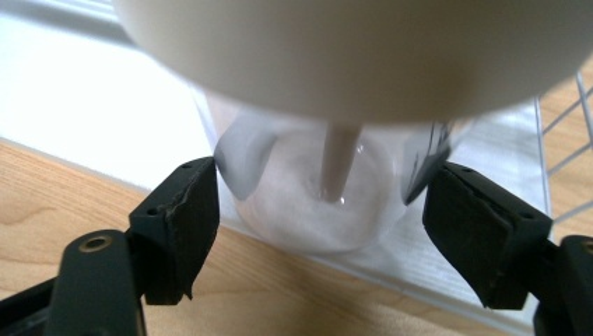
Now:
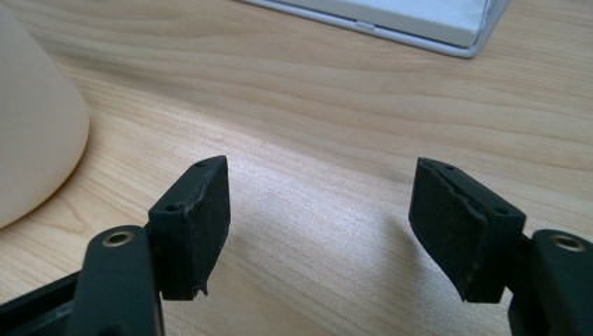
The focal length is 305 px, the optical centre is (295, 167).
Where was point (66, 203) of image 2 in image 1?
out of view
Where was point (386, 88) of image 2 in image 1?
out of view
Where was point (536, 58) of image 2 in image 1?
out of view
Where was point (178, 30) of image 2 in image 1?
hidden
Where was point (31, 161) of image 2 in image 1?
out of view
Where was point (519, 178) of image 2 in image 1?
out of view
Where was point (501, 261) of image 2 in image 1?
on the gripper
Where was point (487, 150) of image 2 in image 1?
out of view
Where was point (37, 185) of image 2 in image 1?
out of view
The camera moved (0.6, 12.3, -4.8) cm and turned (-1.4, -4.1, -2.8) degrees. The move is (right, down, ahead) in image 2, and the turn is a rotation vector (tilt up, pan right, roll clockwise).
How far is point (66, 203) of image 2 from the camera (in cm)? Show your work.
In image 1: out of view, so can't triangulate
Depth ≈ 11.9 cm
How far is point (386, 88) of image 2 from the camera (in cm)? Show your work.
In image 1: out of view, so can't triangulate
Depth ≈ 14.8 cm
